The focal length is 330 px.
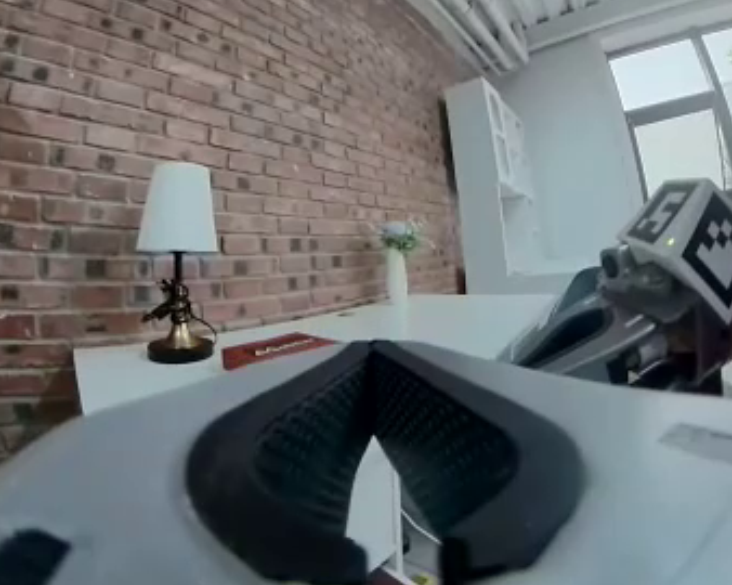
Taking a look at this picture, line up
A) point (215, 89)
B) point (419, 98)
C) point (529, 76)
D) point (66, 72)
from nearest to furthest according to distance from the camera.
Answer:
point (66, 72) → point (215, 89) → point (419, 98) → point (529, 76)

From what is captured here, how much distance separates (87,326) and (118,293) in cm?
9.7

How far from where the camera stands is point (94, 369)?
500 mm

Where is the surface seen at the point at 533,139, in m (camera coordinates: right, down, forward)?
(1.508, -1.261, 2.465)

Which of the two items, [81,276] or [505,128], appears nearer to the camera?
[81,276]

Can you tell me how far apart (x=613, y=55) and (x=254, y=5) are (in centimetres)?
330.1

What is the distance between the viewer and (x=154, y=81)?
0.612 metres

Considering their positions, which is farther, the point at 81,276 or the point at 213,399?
the point at 81,276

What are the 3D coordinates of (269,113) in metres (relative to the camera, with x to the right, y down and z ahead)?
(-0.309, -0.546, 0.889)

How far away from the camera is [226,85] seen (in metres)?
0.763

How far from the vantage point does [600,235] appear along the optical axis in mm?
2314

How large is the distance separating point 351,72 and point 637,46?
3.028m

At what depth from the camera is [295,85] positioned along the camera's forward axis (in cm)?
95.4

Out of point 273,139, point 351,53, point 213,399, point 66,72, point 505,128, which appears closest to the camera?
point 213,399

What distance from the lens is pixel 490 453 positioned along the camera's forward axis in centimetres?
6.8

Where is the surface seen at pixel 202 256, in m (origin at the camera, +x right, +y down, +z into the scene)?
(-0.418, -0.075, 0.790)

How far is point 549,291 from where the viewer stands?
61.90 inches

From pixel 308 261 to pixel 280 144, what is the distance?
1.290ft

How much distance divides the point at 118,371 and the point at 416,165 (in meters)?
1.504

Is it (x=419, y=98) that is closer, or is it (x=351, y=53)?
(x=351, y=53)

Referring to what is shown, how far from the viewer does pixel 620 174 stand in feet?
6.993

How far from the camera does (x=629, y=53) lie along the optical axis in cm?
201.7

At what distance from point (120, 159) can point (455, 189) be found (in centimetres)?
179.8
